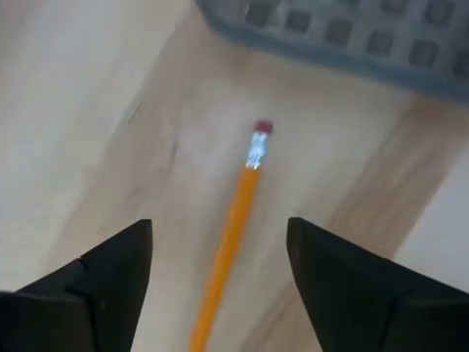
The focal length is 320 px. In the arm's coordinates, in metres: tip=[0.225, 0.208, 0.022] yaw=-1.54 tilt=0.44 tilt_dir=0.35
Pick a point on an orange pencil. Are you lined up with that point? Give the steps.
Orange pencil: at (241, 199)
Spot straight below the gripper: (226, 227)
Gap right in the image ~ 0.006 m
Gap up in the image ~ 0.012 m
Image right, in the arm's axes = (cos(yaw), sin(yaw)) = (cos(-1.54), sin(-1.54)) = (0.031, -1.000)
Image up, in the arm's axes = (-sin(yaw), cos(yaw)) = (1.000, 0.031)
Move = gap right * image right + gap up * image up = 0.006 * (0.031, -1.000) + 0.012 * (1.000, 0.031) = (0.012, -0.006) m
New position = tip + move = (0.225, 0.208) + (0.012, -0.006) = (0.237, 0.202) m
Distance to move = sqrt(0.012**2 + (-0.006)**2) = 0.013 m
Lined up (within 0.02 m)? 0.013 < 0.02, so yes
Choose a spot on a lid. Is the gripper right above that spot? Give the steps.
Lid: at (347, 35)
Spot straight below the gripper: (226, 227)
Gap right in the image ~ 0.050 m
Gap up in the image ~ 0.079 m
Image right, in the arm's axes = (cos(yaw), sin(yaw)) = (cos(-1.54), sin(-1.54)) = (0.031, -1.000)
Image up, in the arm's axes = (-sin(yaw), cos(yaw)) = (1.000, 0.031)
Move = gap right * image right + gap up * image up = 0.050 * (0.031, -1.000) + 0.079 * (1.000, 0.031) = (0.081, -0.048) m
New position = tip + move = (0.225, 0.208) + (0.081, -0.048) = (0.306, 0.160) m
Distance to move = sqrt(0.081**2 + (-0.048)**2) = 0.094 m
Lined up (within 0.02 m)? 0.094 >= 0.02, so no
